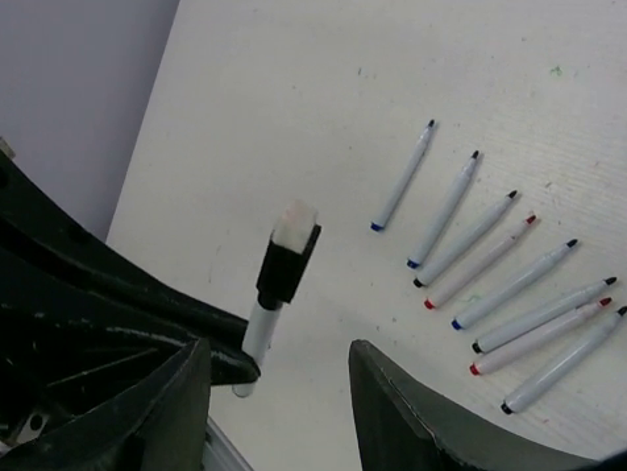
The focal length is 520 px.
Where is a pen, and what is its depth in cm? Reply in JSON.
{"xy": [571, 358], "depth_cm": 27.7}
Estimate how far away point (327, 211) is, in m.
0.430
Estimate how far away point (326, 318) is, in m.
0.417
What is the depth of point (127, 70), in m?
0.699
